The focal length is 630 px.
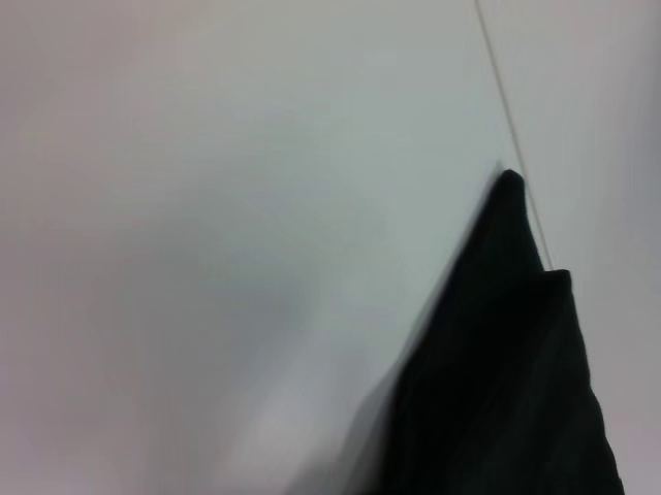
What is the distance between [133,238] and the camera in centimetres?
14.0

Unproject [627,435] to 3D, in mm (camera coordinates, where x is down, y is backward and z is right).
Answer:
(138, -474, 226)

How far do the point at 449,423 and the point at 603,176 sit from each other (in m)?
0.316

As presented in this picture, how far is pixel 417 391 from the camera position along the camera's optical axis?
0.734 feet

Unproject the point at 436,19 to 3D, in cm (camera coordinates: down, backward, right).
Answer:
(-9.7, -26.4, 4.7)

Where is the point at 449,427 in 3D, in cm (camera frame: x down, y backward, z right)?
(6.2, -22.1, 4.4)

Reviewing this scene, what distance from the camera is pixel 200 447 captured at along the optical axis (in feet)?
0.499

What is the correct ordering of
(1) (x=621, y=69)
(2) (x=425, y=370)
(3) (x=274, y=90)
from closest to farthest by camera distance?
(3) (x=274, y=90)
(2) (x=425, y=370)
(1) (x=621, y=69)

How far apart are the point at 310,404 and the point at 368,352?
0.112 feet

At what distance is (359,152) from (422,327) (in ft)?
0.240

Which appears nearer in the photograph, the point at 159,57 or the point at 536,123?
the point at 159,57

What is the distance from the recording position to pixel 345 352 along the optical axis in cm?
20.1

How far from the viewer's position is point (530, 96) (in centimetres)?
35.0

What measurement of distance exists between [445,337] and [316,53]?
11.6cm

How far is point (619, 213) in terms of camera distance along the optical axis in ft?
1.639

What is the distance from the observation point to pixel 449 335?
0.801 feet

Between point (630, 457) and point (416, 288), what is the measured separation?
1.114ft

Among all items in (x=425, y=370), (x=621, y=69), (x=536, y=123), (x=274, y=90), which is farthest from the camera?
(x=621, y=69)

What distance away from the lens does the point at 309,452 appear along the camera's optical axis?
0.605 ft

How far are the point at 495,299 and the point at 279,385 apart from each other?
5.19 inches

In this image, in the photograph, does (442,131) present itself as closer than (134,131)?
No

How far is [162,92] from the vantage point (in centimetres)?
14.9

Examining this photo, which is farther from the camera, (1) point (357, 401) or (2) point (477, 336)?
(2) point (477, 336)
